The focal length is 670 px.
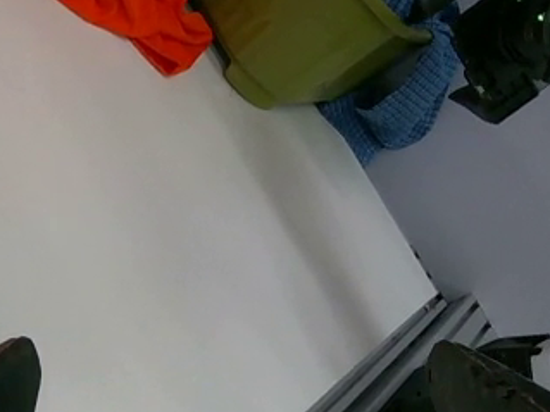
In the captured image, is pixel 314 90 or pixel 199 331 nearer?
pixel 199 331

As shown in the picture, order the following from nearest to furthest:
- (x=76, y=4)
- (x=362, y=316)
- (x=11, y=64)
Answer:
1. (x=11, y=64)
2. (x=76, y=4)
3. (x=362, y=316)

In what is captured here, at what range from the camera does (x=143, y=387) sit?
17.29 inches

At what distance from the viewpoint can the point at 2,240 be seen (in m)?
0.416

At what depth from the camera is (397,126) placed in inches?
31.81

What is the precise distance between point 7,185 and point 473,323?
614 millimetres

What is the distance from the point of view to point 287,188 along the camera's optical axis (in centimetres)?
69.5

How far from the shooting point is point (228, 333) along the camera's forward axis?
1.722 ft

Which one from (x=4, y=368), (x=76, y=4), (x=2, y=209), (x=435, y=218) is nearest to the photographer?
(x=4, y=368)

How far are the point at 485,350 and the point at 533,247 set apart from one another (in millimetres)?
319

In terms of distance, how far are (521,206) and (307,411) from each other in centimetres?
43.2

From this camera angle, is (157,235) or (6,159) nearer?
(6,159)

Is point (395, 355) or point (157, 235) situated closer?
point (157, 235)

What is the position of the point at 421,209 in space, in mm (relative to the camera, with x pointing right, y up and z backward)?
(193, -6, -901)

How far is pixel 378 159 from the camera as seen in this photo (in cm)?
91.5

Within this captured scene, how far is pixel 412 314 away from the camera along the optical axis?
761 millimetres

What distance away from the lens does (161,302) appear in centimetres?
48.9

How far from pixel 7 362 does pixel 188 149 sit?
1.605 feet

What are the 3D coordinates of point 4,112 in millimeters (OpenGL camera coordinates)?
(-190, 65, -469)

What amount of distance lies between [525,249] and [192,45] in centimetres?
47.7

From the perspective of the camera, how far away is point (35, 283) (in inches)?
16.43

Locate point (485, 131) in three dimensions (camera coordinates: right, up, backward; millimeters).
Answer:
(255, 88, -839)

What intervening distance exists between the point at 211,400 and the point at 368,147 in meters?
0.465
